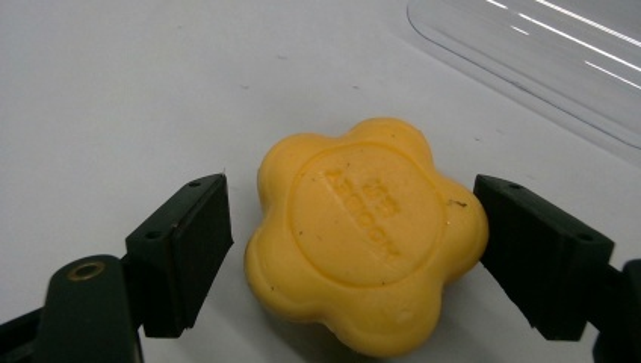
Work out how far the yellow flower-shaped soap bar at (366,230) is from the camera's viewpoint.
3.1 inches
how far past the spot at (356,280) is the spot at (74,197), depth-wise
1.8 inches
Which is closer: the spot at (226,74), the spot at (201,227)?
the spot at (201,227)
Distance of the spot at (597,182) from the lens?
4.8 inches
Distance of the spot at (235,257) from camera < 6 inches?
yes
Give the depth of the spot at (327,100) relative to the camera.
5.4 inches
